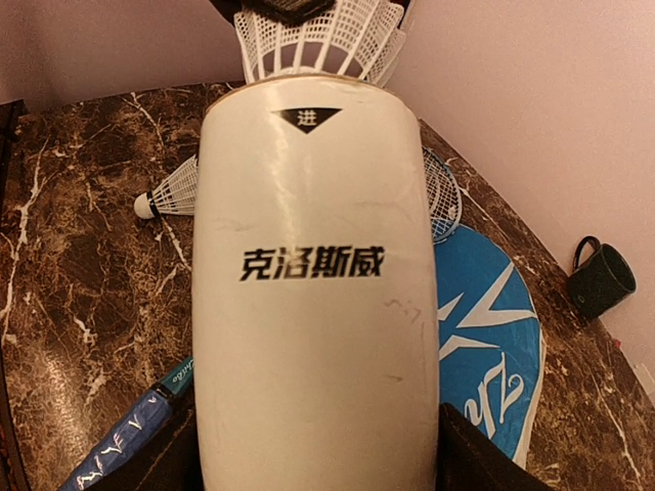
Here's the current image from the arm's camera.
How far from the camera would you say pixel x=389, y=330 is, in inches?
2.5
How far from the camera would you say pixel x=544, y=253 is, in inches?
19.2
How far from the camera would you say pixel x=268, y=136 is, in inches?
2.5
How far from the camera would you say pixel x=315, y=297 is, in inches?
2.4
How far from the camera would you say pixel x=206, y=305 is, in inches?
2.7
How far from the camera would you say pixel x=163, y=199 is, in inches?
12.3
